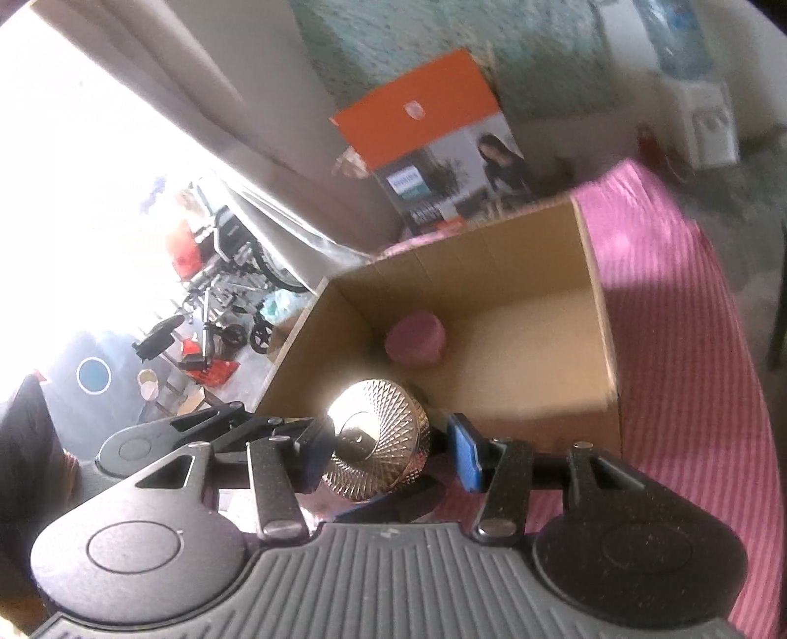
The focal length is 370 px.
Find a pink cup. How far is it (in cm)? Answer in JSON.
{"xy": [416, 339], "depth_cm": 41.3}
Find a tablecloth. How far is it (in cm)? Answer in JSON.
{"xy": [689, 344], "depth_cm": 23.6}
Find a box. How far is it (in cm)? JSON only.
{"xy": [493, 275], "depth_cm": 36.7}
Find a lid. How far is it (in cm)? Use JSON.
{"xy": [377, 437], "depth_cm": 12.6}
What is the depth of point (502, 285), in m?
0.373
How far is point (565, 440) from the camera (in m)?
0.185
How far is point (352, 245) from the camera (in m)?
1.377
